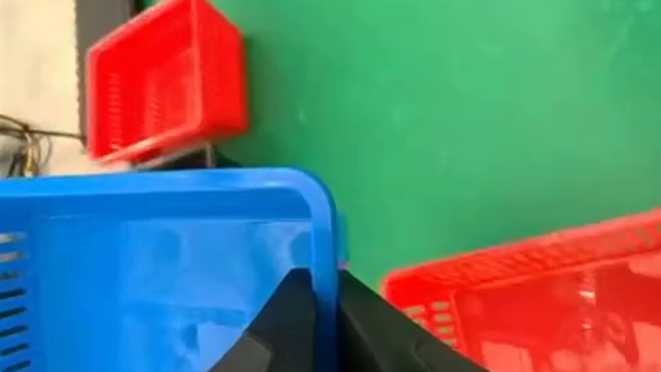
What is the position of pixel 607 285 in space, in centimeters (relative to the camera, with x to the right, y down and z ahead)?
(13.5, 4.9, 26.1)

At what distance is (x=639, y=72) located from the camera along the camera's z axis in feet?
0.874

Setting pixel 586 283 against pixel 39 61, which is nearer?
pixel 586 283

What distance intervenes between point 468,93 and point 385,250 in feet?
0.361

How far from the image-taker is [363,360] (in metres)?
0.075

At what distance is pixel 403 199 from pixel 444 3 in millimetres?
125

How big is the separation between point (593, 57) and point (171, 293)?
0.794 ft

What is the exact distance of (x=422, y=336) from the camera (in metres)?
0.075

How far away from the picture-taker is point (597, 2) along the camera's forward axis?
0.280 meters

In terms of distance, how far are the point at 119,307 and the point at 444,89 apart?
0.757 feet

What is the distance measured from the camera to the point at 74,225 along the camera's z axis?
179mm

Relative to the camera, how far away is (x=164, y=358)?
0.175m

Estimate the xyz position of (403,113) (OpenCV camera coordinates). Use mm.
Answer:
(47, -47, 338)

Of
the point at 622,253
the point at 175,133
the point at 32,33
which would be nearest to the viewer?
the point at 622,253

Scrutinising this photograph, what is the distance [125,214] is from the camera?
16.8cm

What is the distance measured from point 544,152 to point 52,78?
247.6 centimetres

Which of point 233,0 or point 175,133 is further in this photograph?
point 233,0

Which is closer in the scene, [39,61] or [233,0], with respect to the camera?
[233,0]

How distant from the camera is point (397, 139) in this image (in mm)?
338

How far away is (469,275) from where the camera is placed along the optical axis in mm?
276

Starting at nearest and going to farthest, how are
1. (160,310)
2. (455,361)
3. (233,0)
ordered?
(455,361), (160,310), (233,0)

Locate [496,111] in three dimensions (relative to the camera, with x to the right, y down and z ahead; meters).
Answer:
(0.094, -0.042, 0.304)

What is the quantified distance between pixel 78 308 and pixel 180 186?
0.362ft
